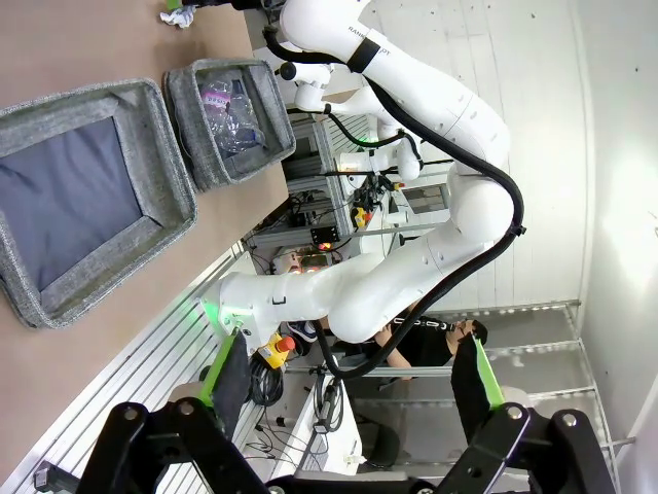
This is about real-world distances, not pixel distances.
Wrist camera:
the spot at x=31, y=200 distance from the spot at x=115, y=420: 0.38 m
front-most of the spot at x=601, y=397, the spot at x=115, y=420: the spot at x=115, y=420
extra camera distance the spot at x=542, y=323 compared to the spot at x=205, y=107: 2.40 m
